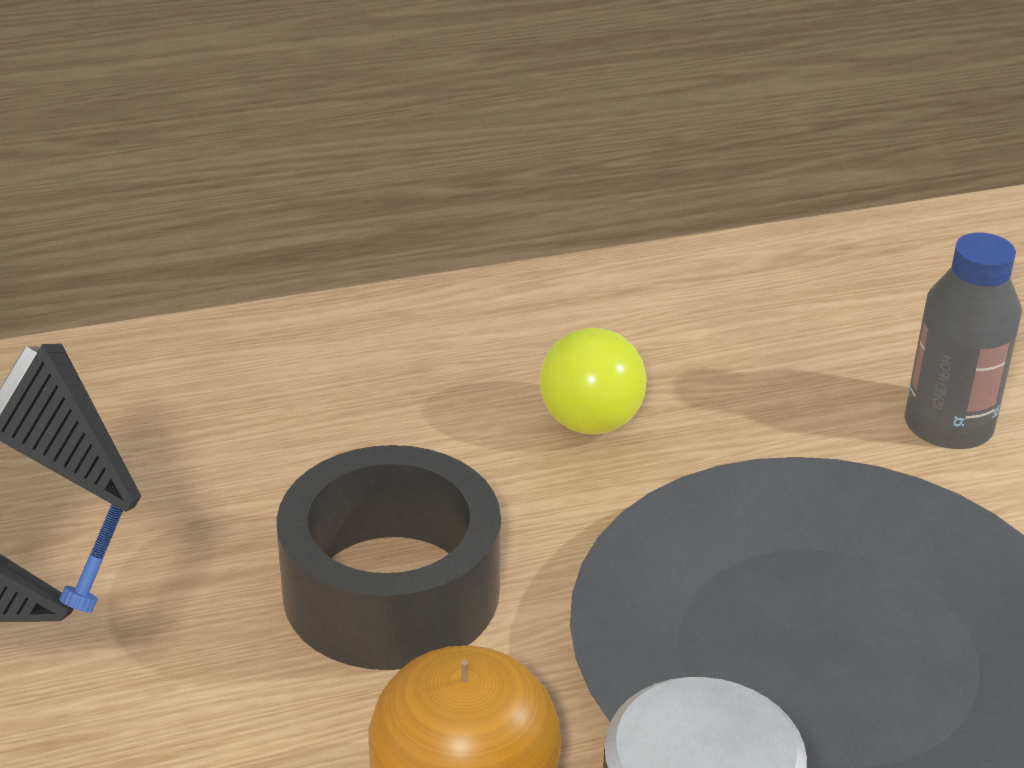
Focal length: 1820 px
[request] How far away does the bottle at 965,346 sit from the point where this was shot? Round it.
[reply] Approx. 93 centimeters.
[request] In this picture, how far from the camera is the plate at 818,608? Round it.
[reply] Approx. 87 centimeters.
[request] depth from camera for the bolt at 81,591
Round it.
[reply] Approx. 62 centimeters.
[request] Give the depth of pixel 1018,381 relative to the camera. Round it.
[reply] Approx. 102 centimeters.
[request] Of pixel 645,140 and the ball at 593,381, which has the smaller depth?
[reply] The ball at 593,381.
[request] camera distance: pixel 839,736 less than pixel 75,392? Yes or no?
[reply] No.
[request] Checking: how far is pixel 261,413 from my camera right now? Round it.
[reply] Approx. 99 centimeters.
